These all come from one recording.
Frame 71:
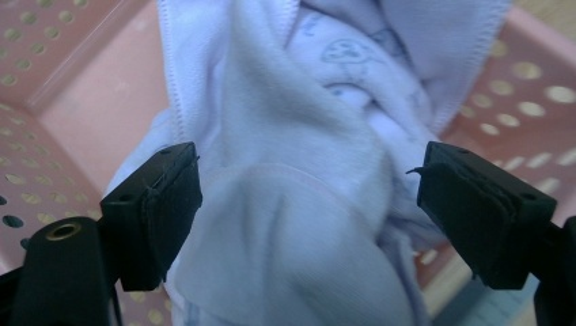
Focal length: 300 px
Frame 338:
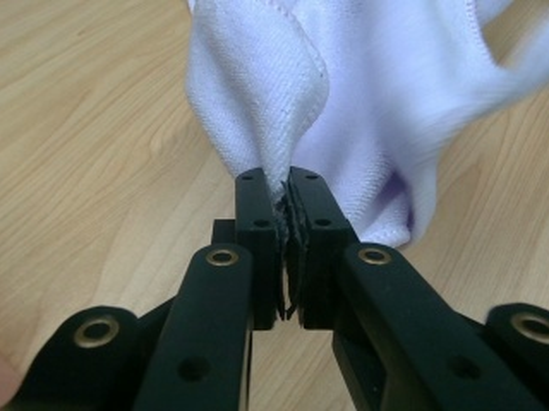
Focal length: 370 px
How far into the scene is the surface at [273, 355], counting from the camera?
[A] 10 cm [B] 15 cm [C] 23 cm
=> [B] 15 cm
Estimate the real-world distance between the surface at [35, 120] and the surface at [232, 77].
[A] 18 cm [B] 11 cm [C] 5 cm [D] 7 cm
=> [A] 18 cm
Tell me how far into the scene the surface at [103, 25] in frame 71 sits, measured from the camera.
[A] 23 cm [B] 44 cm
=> [A] 23 cm
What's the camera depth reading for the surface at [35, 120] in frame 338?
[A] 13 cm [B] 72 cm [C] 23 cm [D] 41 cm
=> [C] 23 cm
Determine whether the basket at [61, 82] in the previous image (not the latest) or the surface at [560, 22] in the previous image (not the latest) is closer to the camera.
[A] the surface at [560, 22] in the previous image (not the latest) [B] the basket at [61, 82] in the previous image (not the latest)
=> [A] the surface at [560, 22] in the previous image (not the latest)
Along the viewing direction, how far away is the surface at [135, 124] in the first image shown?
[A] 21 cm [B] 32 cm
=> [A] 21 cm
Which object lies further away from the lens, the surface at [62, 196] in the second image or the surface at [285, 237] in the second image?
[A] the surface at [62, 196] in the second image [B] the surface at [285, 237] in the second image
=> [A] the surface at [62, 196] in the second image
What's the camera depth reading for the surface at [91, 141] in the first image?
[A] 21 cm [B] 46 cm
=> [A] 21 cm
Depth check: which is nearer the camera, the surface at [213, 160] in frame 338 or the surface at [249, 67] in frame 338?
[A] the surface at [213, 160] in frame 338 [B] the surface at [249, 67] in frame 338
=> [B] the surface at [249, 67] in frame 338
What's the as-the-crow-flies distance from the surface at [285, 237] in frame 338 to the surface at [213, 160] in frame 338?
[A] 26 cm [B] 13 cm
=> [B] 13 cm
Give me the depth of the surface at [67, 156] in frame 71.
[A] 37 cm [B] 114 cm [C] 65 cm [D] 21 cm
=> [D] 21 cm
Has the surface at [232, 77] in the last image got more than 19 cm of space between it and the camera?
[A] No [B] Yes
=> [A] No
